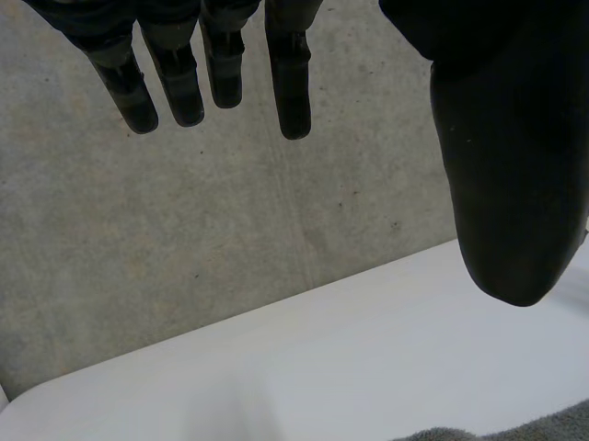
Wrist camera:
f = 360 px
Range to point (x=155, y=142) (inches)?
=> Around 24.6 inches.
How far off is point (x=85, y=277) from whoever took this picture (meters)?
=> I'd estimate 0.626 meters.
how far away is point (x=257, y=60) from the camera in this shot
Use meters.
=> Point (x=257, y=60) sits about 0.646 meters away.
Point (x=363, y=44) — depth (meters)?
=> Point (x=363, y=44) sits about 0.695 meters away.
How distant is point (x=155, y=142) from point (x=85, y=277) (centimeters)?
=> I'd say 26.5 centimeters.
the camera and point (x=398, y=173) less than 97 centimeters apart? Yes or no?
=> Yes
